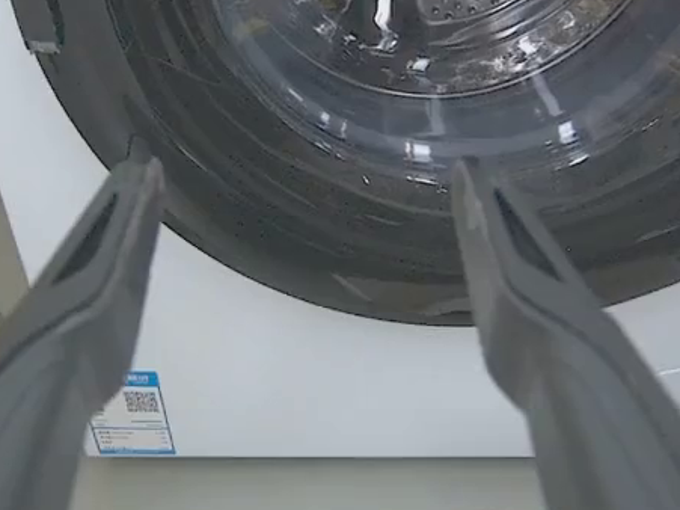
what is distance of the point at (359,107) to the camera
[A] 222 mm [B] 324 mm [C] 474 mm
C
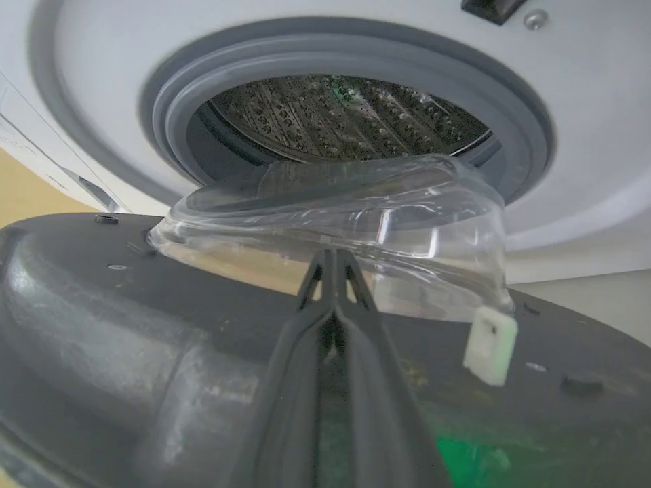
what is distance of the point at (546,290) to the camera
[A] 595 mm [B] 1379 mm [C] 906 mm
A
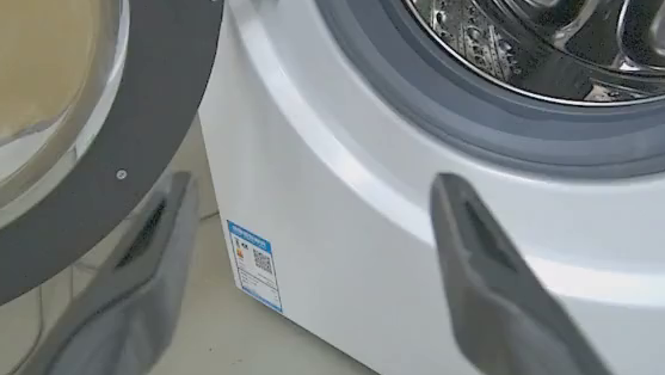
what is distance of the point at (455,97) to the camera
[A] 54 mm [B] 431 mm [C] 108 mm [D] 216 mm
B
